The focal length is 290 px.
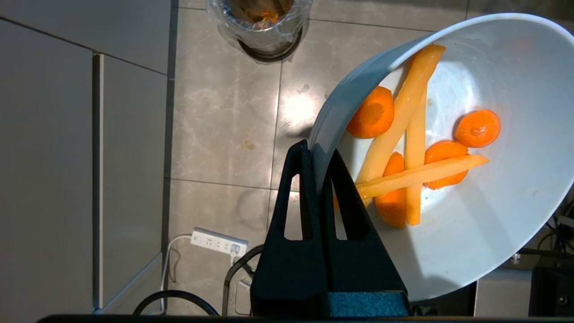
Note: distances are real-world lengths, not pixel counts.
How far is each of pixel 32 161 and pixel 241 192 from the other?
0.665 metres

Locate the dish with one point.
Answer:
(470, 233)

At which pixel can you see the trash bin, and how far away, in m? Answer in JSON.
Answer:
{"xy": [265, 26], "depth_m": 0.706}

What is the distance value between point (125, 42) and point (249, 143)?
1.608ft

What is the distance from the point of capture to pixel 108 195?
67.6cm

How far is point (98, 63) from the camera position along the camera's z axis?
1.969 ft

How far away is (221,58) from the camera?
1.006 m

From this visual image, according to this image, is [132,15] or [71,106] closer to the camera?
[71,106]

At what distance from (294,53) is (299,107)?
0.607 feet

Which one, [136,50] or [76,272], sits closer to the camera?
[76,272]

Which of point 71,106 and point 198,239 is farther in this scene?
point 198,239

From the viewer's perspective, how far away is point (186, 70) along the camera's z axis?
3.331 feet

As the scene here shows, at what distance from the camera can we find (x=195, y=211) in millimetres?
1097

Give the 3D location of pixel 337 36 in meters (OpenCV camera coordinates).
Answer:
(0.170, -0.444, 0.986)

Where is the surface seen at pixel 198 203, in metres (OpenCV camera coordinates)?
(-0.333, 0.141, 1.091)

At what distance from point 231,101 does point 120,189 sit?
0.473 metres

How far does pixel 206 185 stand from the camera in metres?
1.079

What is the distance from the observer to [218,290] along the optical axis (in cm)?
114.1

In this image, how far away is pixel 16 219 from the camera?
455mm
